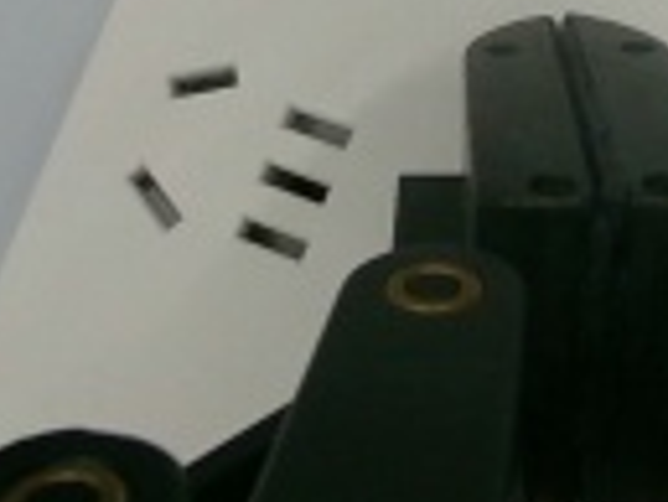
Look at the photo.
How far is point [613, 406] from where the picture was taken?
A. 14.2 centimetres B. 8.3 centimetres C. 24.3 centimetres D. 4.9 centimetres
B
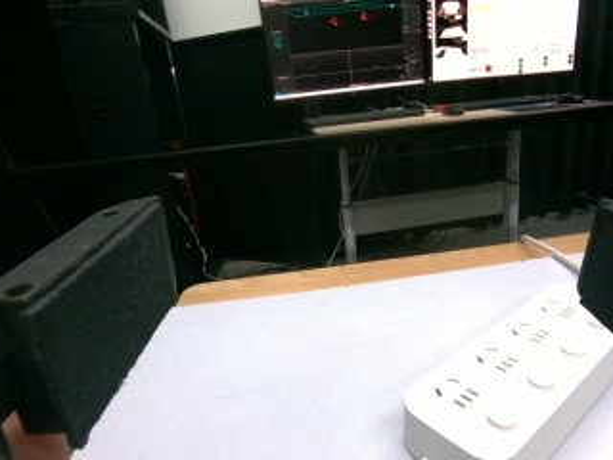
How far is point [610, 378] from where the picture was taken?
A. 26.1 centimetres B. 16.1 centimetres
A
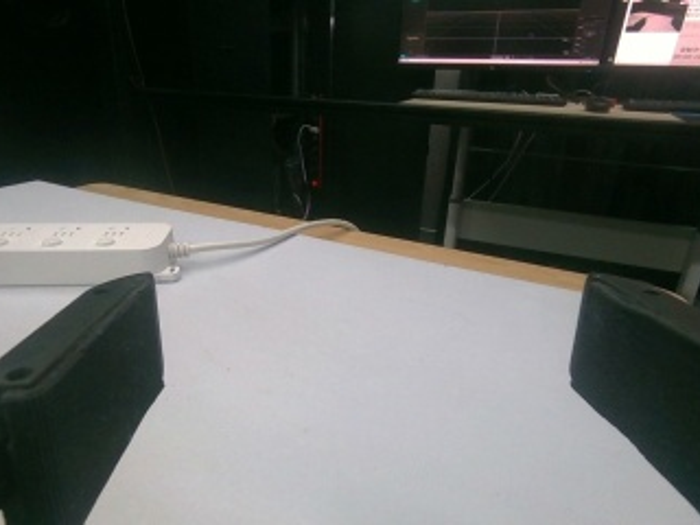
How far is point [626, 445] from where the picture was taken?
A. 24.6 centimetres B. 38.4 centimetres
A
